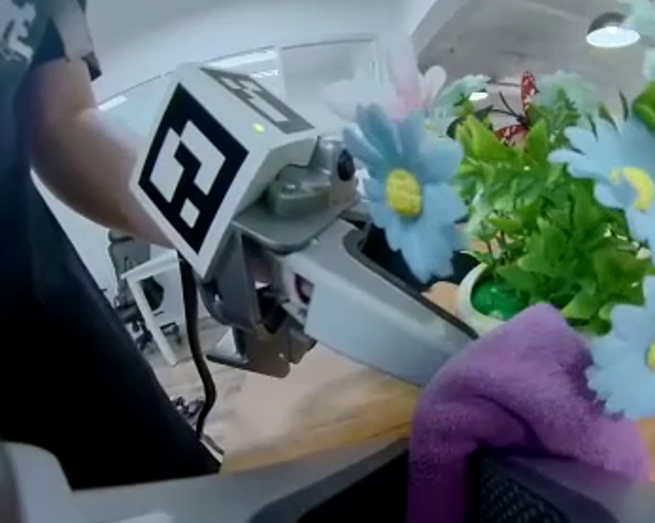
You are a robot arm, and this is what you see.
> Can you tell how far point (280, 418) is from the camera (meters)? Answer in a sentence.
In camera coordinates, point (280, 418) has a depth of 0.201 metres.
> I need the depth offset of point (357, 421) relative to point (571, 474), please. Use meters. Answer in a sentence.
From the camera, point (357, 421) is more distant than point (571, 474) by 0.127 metres.
> Does point (565, 378) lie farther from the camera than point (331, 384)?
No
